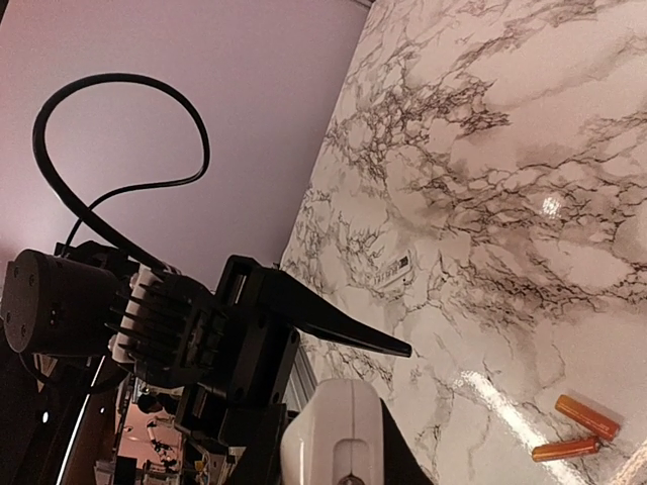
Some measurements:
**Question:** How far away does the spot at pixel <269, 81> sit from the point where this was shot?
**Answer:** It's roughly 76 cm from the lens.

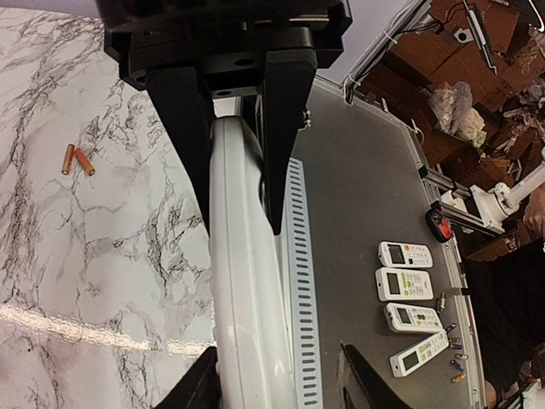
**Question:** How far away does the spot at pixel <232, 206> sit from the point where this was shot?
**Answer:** It's roughly 9 cm from the lens.

